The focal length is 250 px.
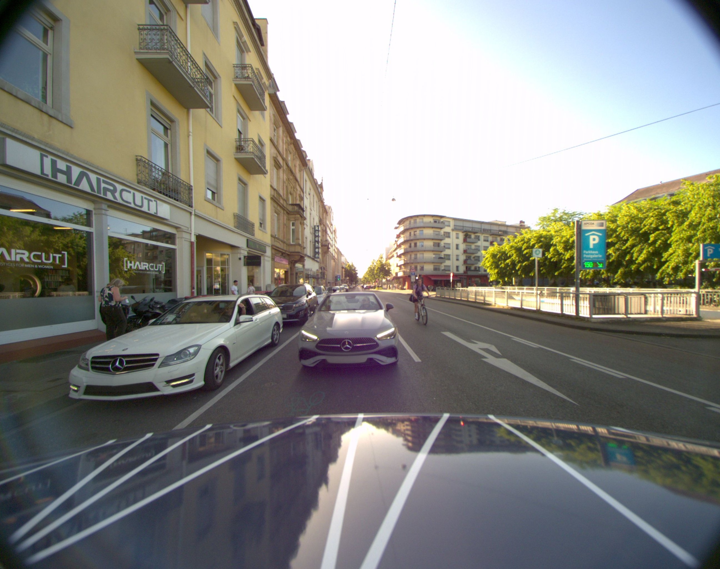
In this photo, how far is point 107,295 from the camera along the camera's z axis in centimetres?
598

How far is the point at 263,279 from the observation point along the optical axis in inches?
705

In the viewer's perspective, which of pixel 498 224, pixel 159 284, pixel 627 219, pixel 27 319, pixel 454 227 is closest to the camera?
pixel 27 319

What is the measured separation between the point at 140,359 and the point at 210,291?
1336 centimetres

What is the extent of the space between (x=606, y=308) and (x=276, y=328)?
1171 centimetres

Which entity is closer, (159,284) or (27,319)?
(27,319)

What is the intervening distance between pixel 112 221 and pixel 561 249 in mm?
31225

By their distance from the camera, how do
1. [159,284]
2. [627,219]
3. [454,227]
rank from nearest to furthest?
[159,284], [627,219], [454,227]

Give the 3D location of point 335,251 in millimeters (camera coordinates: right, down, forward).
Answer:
(-7422, -10108, 71873)

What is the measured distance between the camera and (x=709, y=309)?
43.7 ft

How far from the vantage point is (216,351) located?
4.01 m

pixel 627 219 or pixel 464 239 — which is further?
pixel 464 239

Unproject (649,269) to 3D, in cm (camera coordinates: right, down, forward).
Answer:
(2023, -125, 1779)

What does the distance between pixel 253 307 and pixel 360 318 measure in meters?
2.47

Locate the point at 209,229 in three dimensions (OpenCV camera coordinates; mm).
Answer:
(-6770, -2551, 11266)

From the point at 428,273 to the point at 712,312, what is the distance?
48.3 metres

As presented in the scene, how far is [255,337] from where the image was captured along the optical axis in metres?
5.41

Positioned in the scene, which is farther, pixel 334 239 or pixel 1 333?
pixel 334 239

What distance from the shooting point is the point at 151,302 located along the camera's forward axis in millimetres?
8411

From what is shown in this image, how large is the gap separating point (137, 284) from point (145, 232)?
301cm

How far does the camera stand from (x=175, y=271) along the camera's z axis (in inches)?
375

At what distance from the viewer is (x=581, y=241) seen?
400 inches

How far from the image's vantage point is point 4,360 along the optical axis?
15.6ft
